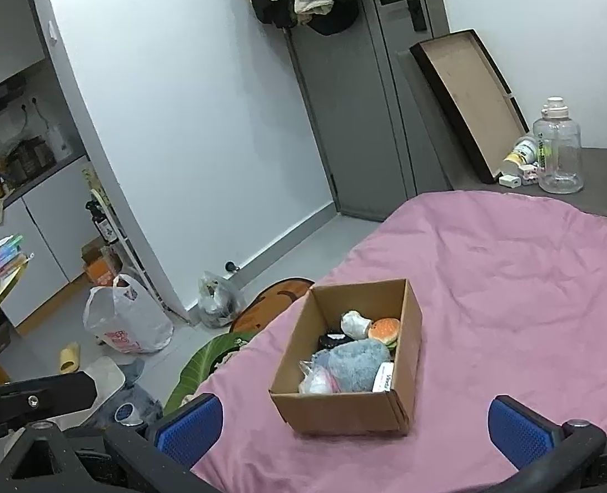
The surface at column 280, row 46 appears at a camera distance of 170.8 cm.
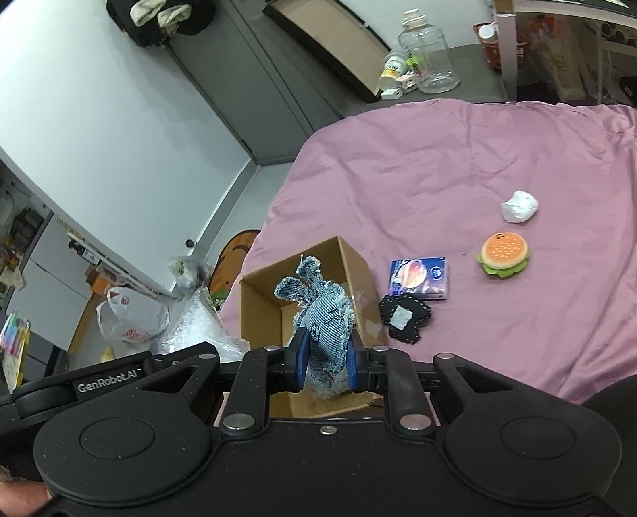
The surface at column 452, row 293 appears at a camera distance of 33.9 cm.
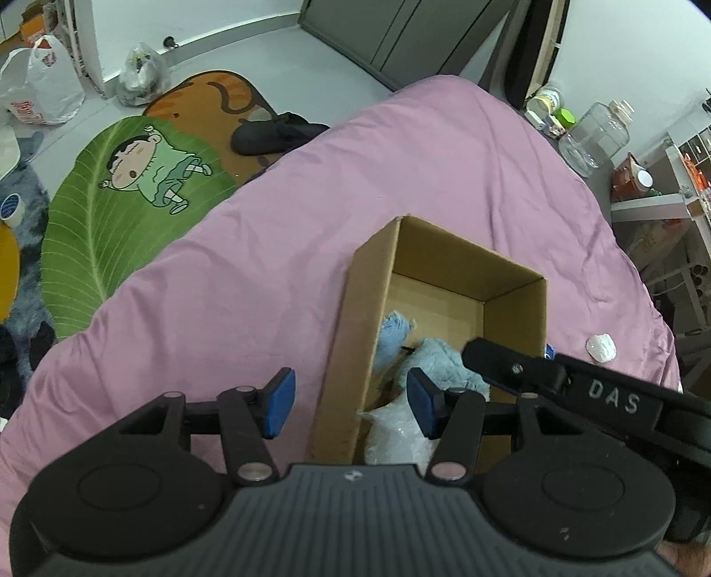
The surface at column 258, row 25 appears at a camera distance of 98.1 cm.
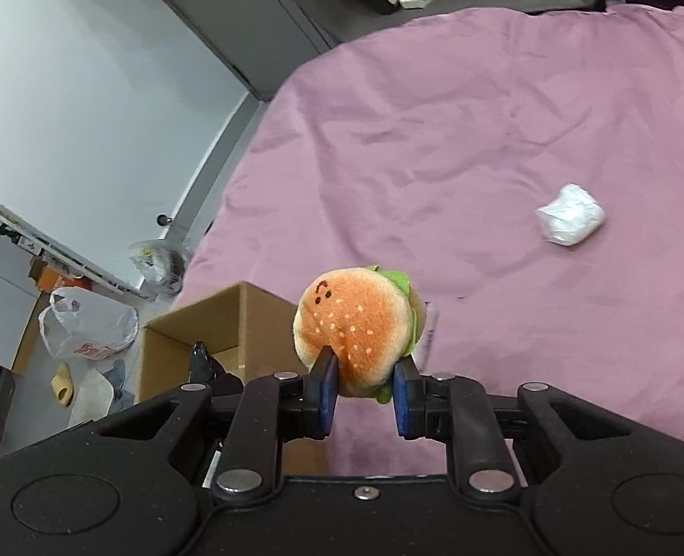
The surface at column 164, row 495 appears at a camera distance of 5.2 cm.
